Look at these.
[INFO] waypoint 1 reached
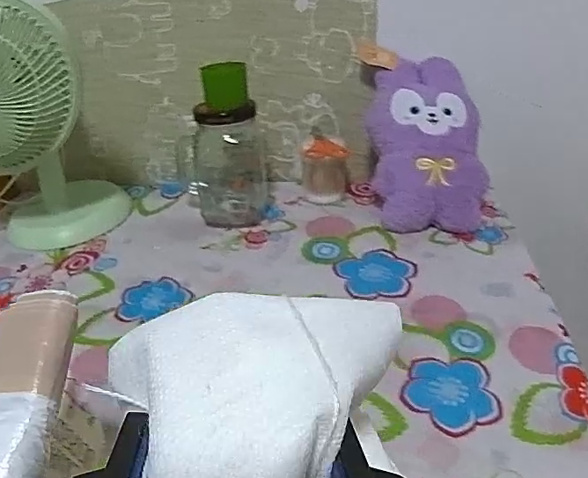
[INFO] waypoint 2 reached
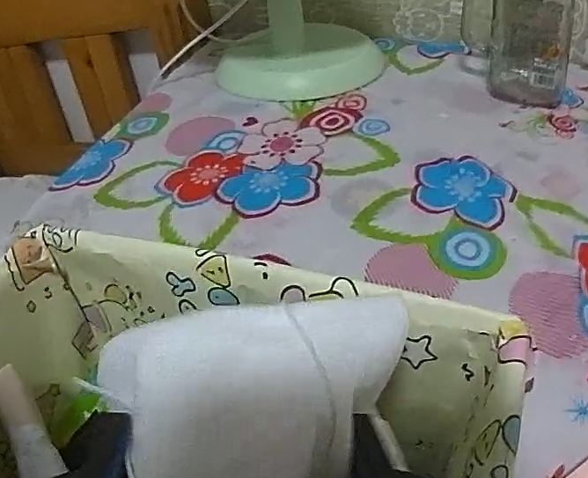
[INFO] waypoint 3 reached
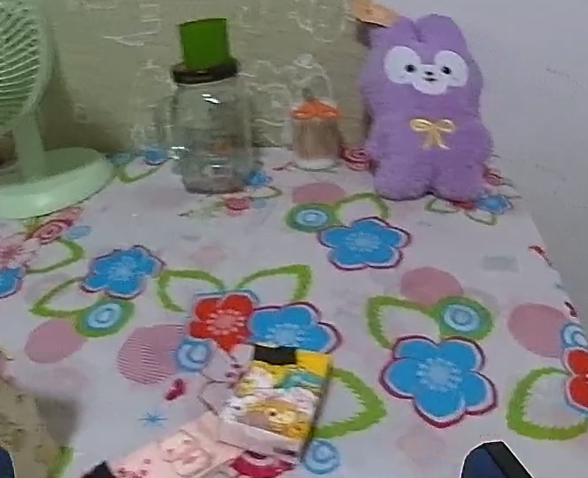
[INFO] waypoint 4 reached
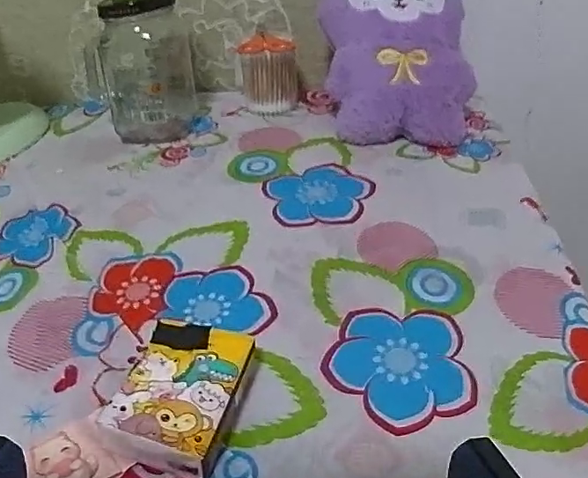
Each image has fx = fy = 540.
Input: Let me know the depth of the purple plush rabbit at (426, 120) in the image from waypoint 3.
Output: 53.7 cm
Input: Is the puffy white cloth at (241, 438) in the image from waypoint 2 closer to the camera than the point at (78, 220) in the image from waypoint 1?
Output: yes
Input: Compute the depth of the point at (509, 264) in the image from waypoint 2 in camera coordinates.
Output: 30.6 cm
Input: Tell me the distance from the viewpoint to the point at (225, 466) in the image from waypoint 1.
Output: 9.2 cm
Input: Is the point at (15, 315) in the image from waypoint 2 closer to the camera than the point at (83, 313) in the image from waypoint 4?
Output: yes
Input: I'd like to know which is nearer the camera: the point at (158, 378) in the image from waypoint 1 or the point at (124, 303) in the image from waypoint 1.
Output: the point at (158, 378) in the image from waypoint 1
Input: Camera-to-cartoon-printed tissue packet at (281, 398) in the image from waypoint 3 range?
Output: 30.1 cm
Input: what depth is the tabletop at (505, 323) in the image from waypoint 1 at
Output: 46.2 cm
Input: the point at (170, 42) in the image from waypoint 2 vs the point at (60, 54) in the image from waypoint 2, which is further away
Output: the point at (60, 54) in the image from waypoint 2
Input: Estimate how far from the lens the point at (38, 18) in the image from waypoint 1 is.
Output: 46.1 cm
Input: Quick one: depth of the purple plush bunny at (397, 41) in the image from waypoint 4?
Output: 44.5 cm
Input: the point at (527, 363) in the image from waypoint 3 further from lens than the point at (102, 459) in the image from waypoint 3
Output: yes
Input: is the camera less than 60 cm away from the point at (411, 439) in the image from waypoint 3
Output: yes
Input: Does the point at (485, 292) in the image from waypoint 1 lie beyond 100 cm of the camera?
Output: no
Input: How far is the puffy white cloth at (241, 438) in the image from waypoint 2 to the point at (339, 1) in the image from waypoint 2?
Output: 59.2 cm
